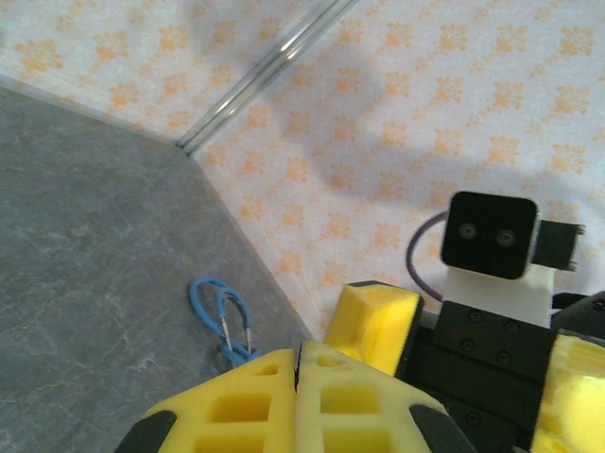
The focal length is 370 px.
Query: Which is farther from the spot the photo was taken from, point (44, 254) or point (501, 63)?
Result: point (501, 63)
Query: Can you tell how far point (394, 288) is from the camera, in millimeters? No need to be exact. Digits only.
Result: 181
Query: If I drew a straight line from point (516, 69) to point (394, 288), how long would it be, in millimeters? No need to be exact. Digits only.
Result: 623
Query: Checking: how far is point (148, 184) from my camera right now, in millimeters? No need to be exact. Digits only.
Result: 565
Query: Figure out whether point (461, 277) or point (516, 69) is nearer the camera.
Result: point (461, 277)
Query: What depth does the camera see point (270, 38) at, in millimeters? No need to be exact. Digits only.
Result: 711
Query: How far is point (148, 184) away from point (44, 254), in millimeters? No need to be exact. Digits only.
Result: 244
